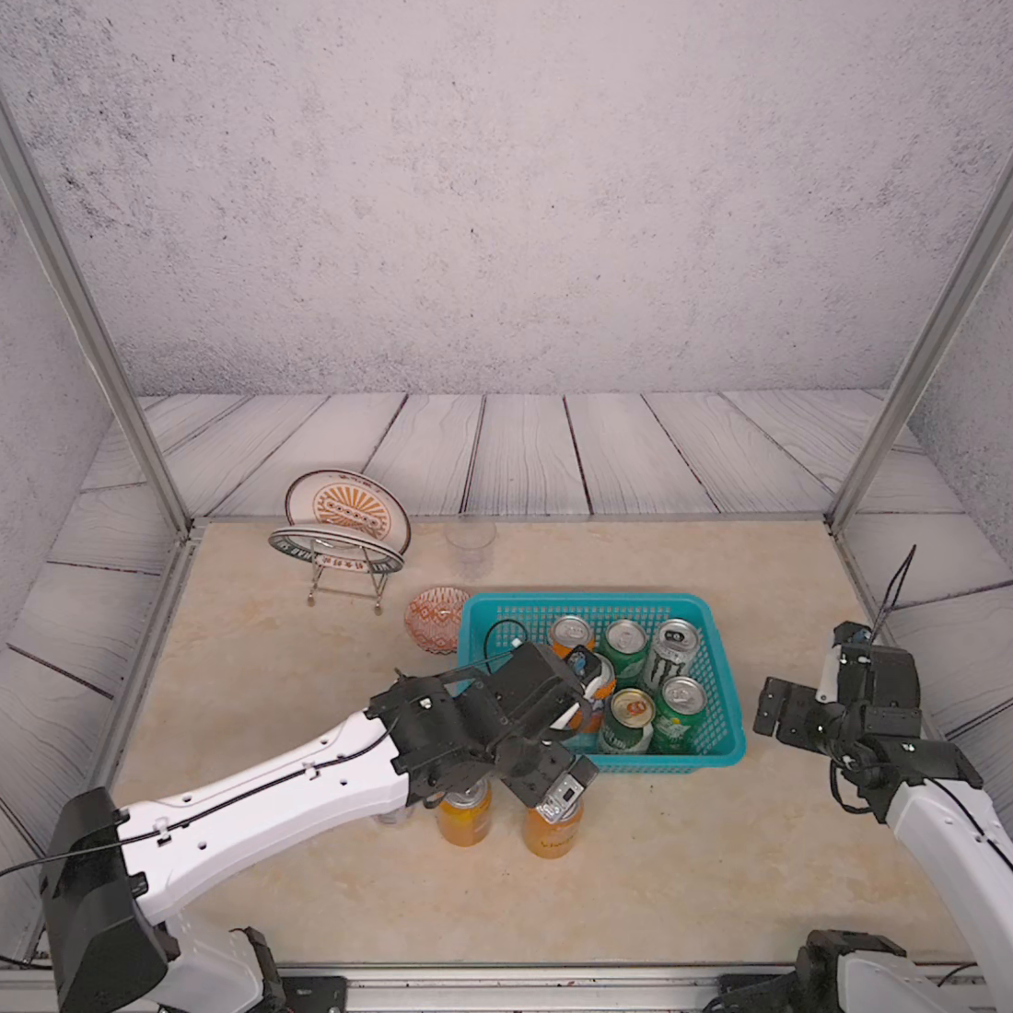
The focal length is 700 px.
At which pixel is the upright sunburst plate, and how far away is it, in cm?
(337, 498), 105.5 cm
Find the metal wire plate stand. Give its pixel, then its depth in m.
(364, 571), 1.087 m
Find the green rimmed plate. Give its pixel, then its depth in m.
(323, 545), 1.026 m
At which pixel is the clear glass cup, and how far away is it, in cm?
(473, 538), 109.1 cm
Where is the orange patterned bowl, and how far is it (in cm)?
(432, 615), 107.3 cm
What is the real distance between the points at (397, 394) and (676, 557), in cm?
53.9
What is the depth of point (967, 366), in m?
0.953
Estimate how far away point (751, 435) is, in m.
1.140
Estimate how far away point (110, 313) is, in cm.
97.9
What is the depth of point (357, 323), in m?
0.994
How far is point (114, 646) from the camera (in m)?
1.059
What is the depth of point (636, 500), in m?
1.244
